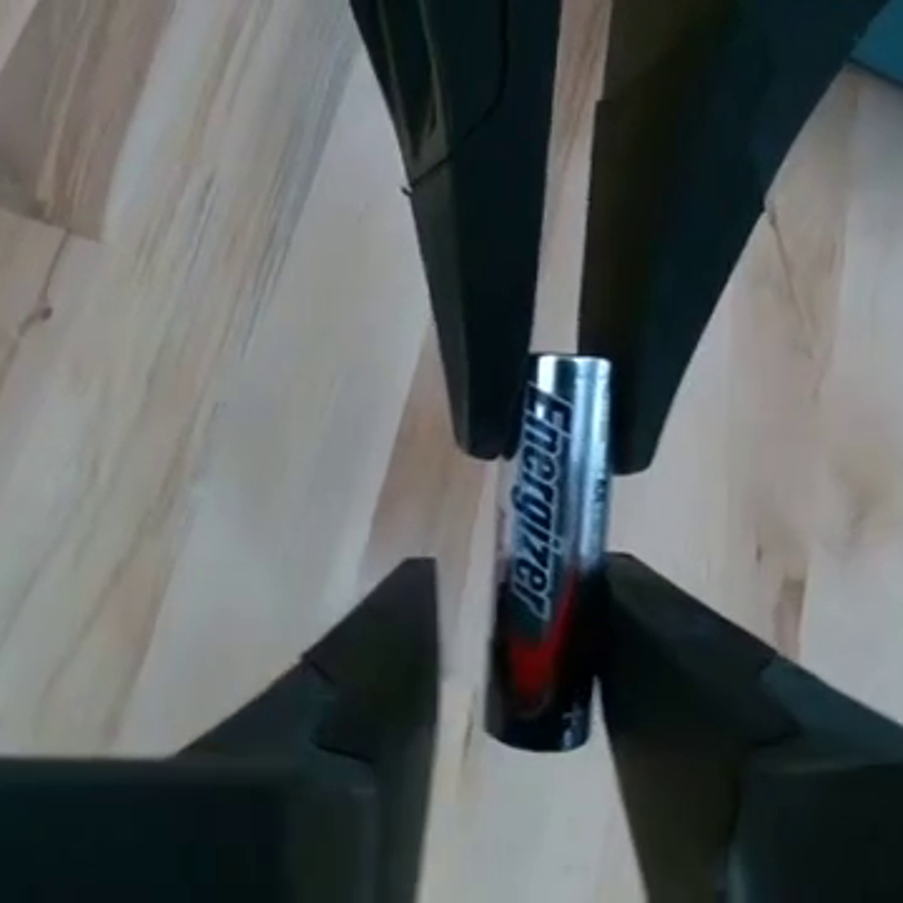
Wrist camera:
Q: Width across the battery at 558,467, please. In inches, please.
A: Just about 0.5 in.
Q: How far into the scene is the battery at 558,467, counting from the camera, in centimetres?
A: I'd estimate 9.5 cm.
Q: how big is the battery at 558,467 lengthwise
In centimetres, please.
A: around 4.7 cm
